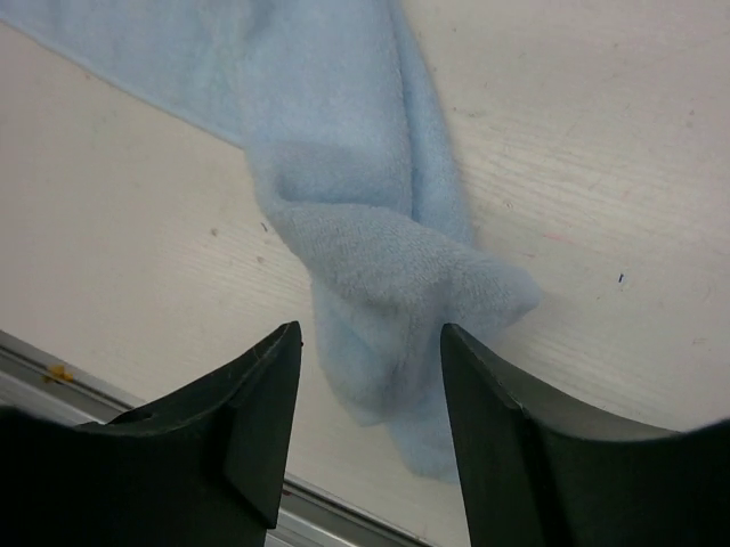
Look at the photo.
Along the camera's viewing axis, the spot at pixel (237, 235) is 9.7 inches out.
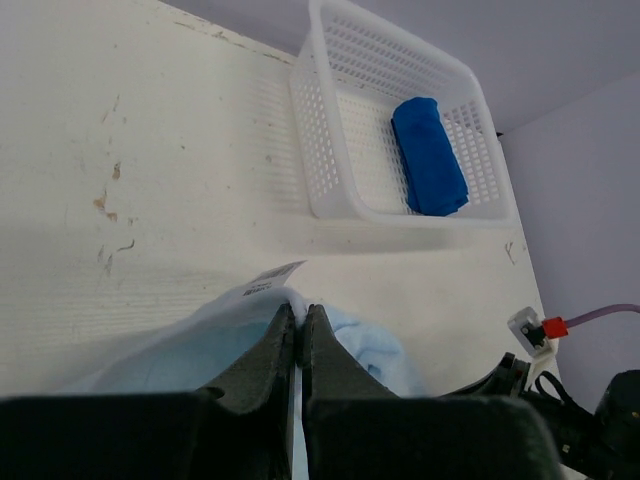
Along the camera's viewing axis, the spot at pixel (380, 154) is 22.4 inches out.
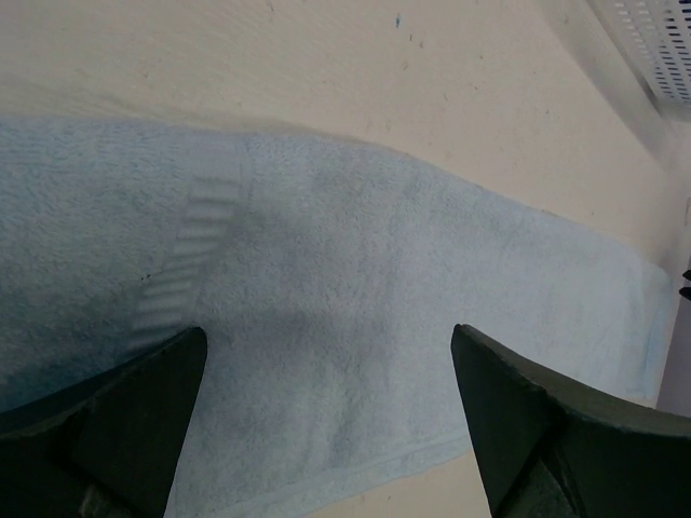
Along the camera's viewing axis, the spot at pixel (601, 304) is 17.1 inches out.
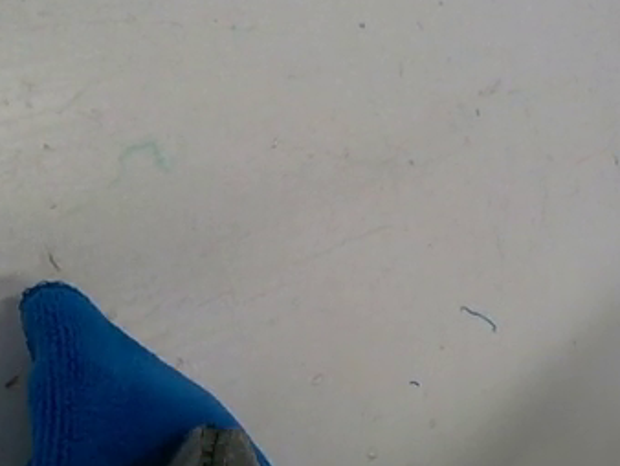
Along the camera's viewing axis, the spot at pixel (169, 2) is 7.6 inches out.
